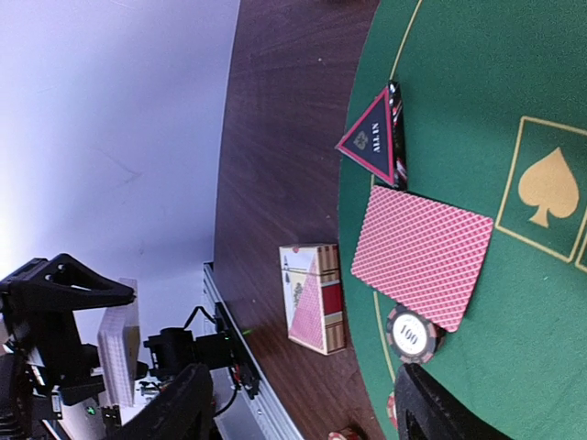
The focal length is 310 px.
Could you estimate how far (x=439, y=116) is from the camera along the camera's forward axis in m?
0.15

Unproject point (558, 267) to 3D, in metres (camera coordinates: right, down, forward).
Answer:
(0.114, 0.022, 0.102)

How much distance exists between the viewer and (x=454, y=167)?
0.493 feet

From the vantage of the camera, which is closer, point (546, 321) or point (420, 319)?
point (546, 321)

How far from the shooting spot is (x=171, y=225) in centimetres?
59.5

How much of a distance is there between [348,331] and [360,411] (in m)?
0.07

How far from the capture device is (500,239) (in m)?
0.13

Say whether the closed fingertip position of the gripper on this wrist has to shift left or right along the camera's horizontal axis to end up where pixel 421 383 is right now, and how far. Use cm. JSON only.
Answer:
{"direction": "right", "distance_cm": 3.4}

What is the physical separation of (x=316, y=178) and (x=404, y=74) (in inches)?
4.82

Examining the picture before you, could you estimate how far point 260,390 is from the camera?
0.43m

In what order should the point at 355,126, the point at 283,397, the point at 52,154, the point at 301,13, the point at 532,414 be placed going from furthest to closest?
1. the point at 52,154
2. the point at 283,397
3. the point at 301,13
4. the point at 355,126
5. the point at 532,414

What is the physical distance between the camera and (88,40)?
0.38 metres

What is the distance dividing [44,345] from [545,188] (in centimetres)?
31.2

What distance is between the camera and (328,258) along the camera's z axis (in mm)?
244

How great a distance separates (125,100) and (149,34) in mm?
121

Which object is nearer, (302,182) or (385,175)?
(385,175)

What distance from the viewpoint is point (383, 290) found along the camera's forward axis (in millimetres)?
187

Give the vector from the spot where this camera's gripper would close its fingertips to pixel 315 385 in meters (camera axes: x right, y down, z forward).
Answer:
(0.017, 0.120, 0.199)

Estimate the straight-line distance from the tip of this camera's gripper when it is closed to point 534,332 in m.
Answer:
0.11

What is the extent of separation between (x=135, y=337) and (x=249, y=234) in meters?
0.24

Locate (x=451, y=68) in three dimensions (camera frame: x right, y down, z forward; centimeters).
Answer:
(8.4, -8.2, 14.3)

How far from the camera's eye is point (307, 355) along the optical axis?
0.30 meters

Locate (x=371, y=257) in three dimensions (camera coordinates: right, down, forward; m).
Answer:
(0.048, 0.026, 0.199)

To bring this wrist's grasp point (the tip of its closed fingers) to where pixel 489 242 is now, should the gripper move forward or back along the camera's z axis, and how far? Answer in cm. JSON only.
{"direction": "forward", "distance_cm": 4.2}

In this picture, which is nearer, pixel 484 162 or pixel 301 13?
pixel 484 162

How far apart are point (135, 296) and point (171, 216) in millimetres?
413

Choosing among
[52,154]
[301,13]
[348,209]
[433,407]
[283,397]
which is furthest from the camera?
[52,154]
